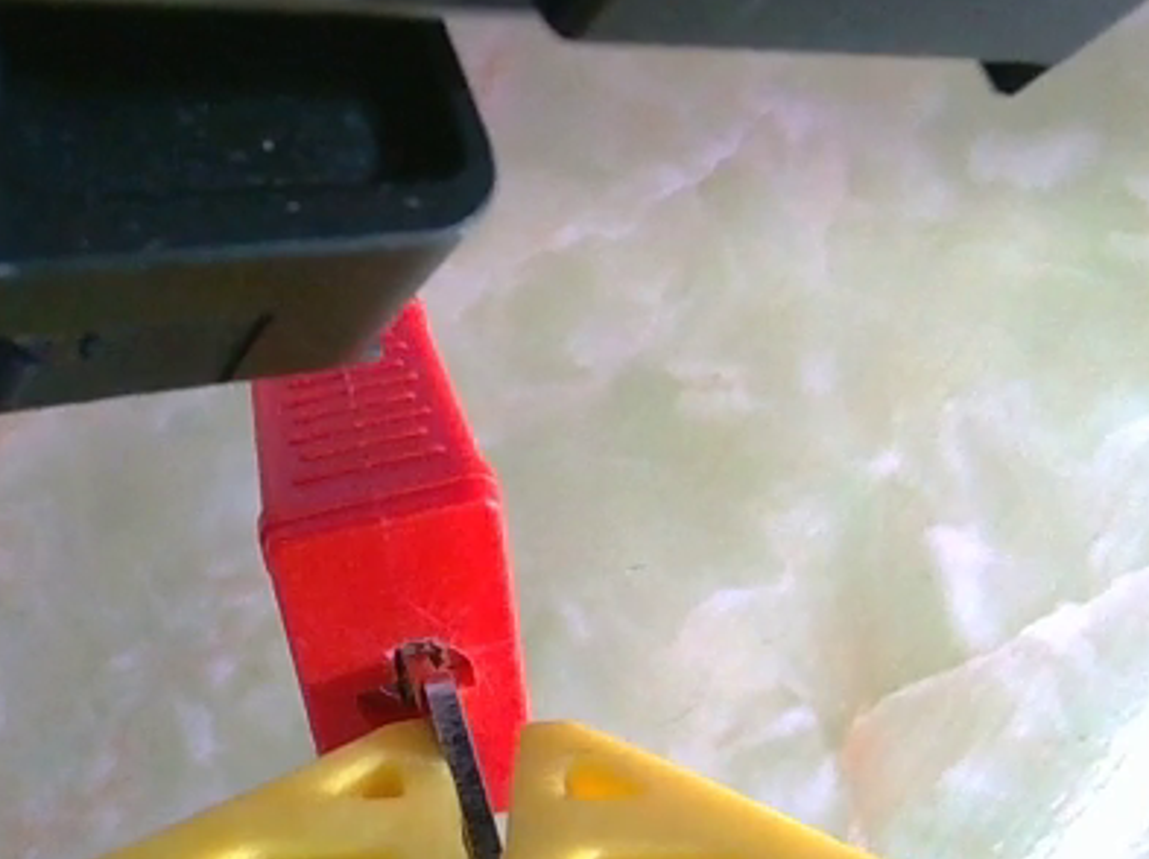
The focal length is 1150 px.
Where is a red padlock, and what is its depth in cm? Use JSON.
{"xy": [387, 504], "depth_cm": 9.8}
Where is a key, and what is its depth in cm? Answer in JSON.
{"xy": [454, 702], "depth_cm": 9.1}
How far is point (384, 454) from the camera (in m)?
0.105
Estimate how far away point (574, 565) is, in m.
0.246
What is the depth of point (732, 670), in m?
0.236
